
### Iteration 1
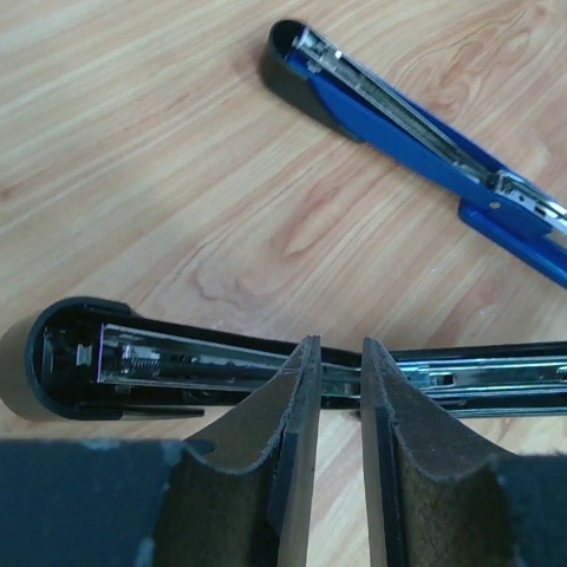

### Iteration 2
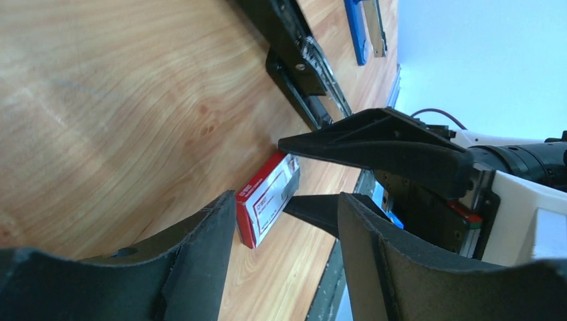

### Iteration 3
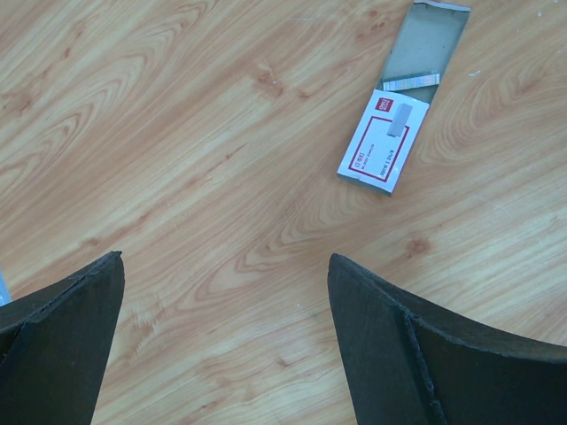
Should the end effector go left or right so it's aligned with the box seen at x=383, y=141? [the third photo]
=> Right
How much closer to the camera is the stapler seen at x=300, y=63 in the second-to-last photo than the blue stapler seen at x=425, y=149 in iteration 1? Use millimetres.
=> 73 millimetres
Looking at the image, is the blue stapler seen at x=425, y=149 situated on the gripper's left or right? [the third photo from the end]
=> Right
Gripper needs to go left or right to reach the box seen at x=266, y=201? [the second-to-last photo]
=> Left
